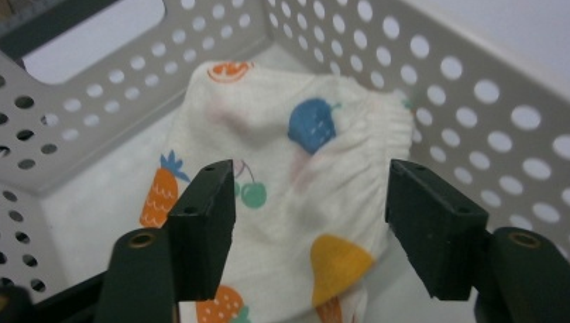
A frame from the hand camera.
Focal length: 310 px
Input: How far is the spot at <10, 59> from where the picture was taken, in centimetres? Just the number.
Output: 14.6
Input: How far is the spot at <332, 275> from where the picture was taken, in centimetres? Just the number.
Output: 13.8
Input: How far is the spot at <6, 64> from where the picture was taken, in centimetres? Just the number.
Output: 14.6
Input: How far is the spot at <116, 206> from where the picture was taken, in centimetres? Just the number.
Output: 18.6
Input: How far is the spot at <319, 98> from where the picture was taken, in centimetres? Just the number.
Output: 15.7
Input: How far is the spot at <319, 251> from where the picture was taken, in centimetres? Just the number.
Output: 14.4
